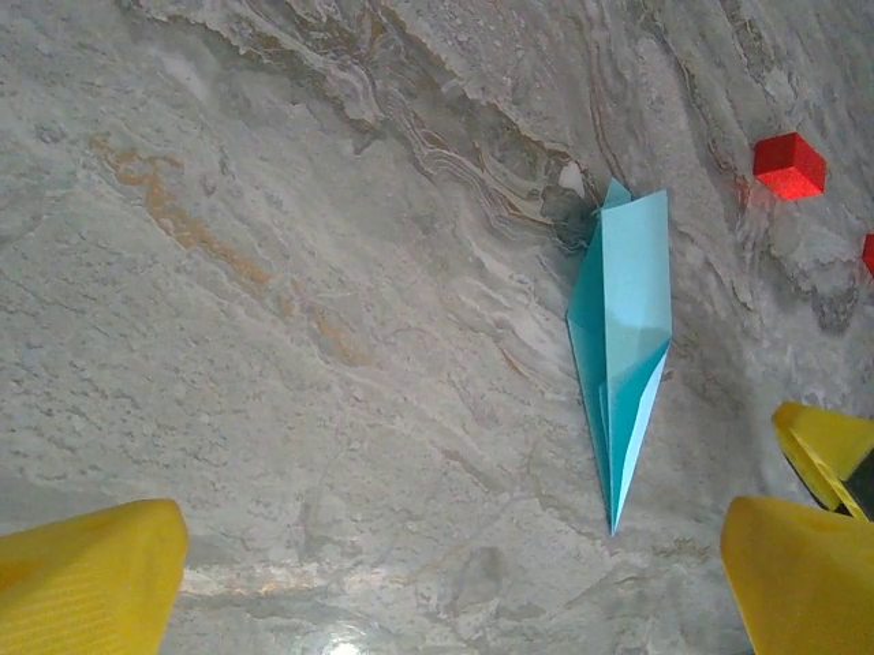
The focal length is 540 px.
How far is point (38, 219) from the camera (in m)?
0.164
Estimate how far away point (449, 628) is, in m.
0.255
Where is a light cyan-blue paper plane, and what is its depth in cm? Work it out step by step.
Position in the image: (620, 330)
Edges: (619, 183), (619, 520)
Size in the image = 520 − 183 = 337 px
Actual size ≈ 20.7 cm
Distance from the camera = focal length × actual size / size in the image = 540 × 20.7 / 337 = 33.2 cm
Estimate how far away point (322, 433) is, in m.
0.218
